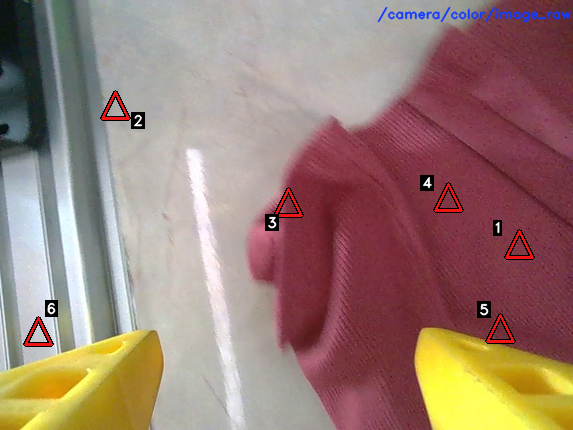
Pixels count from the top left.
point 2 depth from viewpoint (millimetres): 172
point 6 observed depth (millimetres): 170
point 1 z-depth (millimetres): 135
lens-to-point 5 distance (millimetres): 131
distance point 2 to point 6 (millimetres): 117
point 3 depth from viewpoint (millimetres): 133
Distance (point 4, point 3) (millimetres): 65
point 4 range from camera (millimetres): 141
